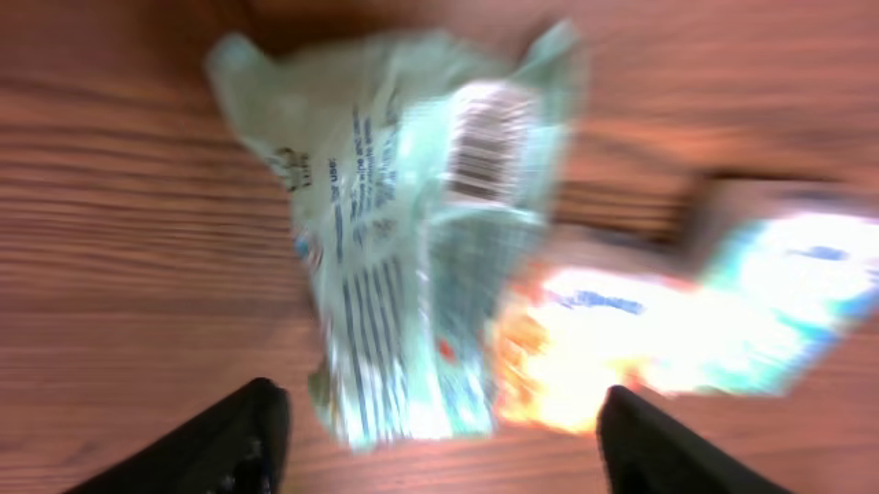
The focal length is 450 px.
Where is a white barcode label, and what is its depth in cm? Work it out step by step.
Location: (496, 104)
Edge pixels: (485, 202), (497, 81)
Span in pixels = sqrt((497 - 485)^2 + (202 - 81)^2) = 122 px
Real span: about 2.6 cm
Depth = focal length * real span / span in pixels = 450 * 2.6 / 122 = 9.6 cm
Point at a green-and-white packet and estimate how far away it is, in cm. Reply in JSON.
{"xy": [404, 129], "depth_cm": 8.9}
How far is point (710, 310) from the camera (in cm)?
12.3
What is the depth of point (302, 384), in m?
0.176
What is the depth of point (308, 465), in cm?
22.0
